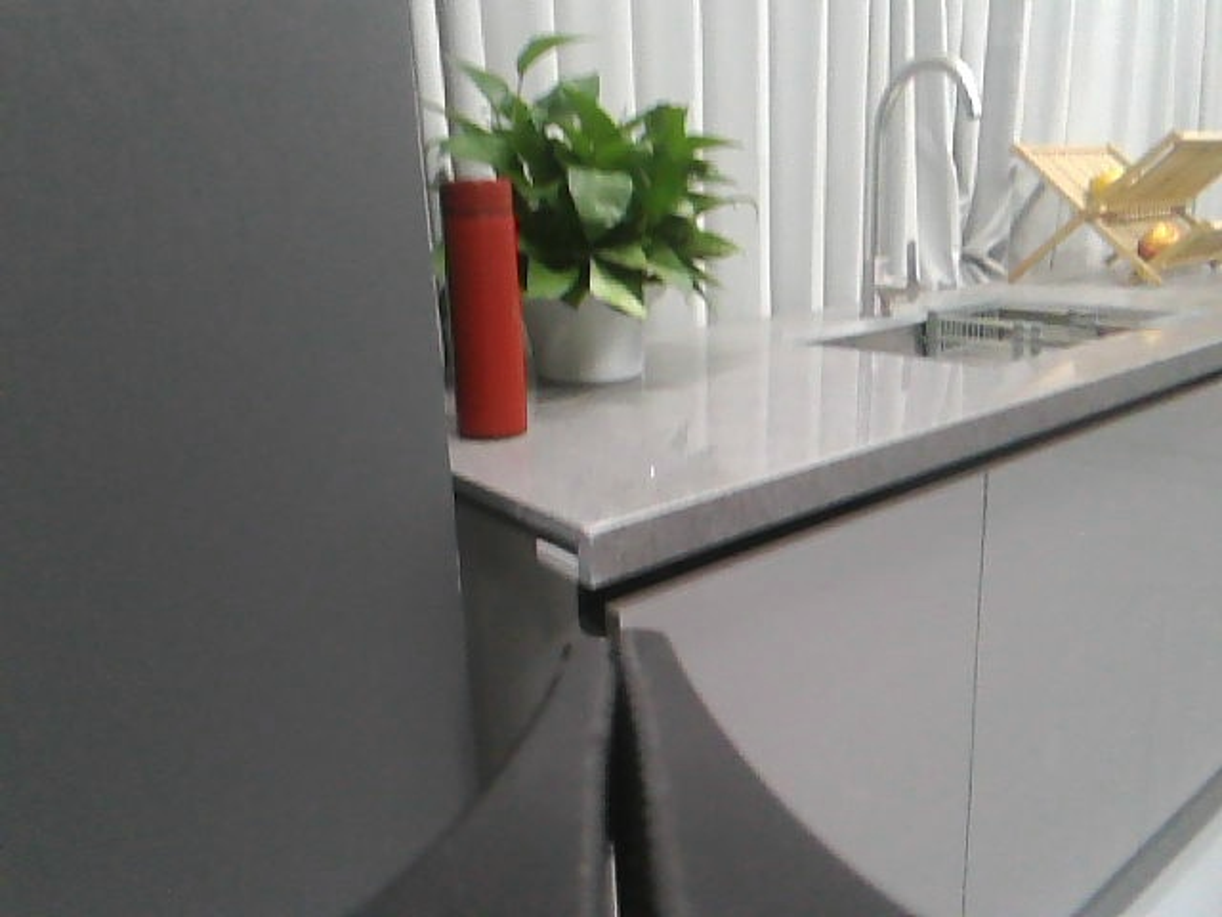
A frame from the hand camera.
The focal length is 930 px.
What is the real-world size of the red bottle at its longest?
1. 0.249 metres
2. 0.173 metres
3. 0.120 metres
4. 0.358 metres
1
Can you tell whether the red bottle is broader than 0.032 metres?
1. No
2. Yes
2
Please identify which of the red bottle and the dark-grey panel is nearest the camera.
1. the red bottle
2. the dark-grey panel
2
Report the point-to-point distance between the plant at (594, 201) and the dark-grey panel at (212, 423).
1. 0.423 metres
2. 0.625 metres
2
